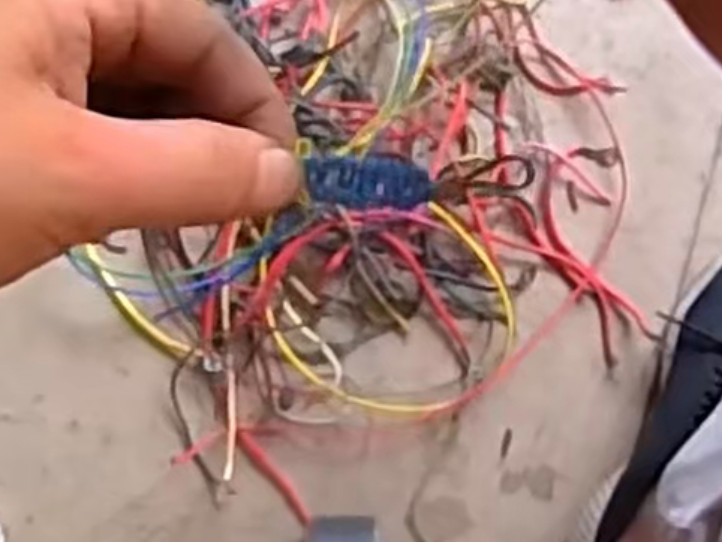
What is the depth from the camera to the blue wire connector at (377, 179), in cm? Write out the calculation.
Edges: (304, 182), (433, 182)
True size across the line of sight ≈ 2.9 cm
Size in pixels = 433 - 304 = 129 px
Focal length ≈ 1150 px
Depth = focal length * true size / size in pixels = 1150 * 2.9 / 129 = 25.9 cm
